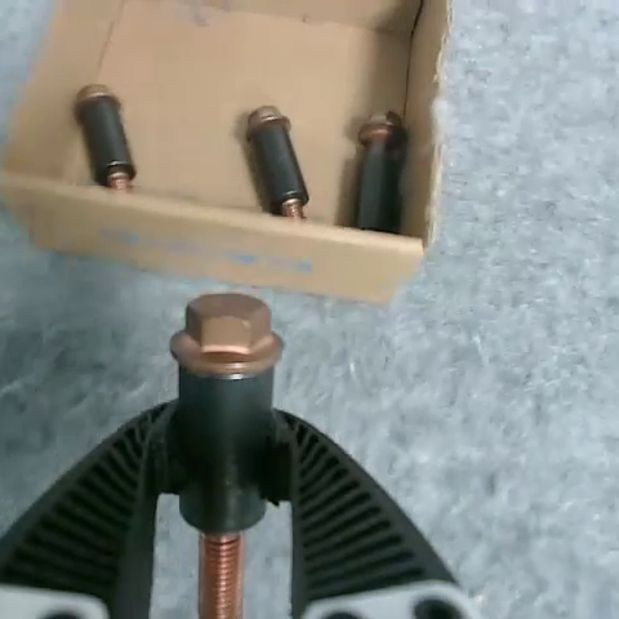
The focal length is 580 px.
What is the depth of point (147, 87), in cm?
28.2
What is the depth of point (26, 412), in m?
0.222
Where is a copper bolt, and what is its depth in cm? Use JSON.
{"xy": [222, 551], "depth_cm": 12.1}
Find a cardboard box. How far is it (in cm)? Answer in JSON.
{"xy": [187, 67], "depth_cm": 28.6}
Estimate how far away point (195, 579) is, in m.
0.201
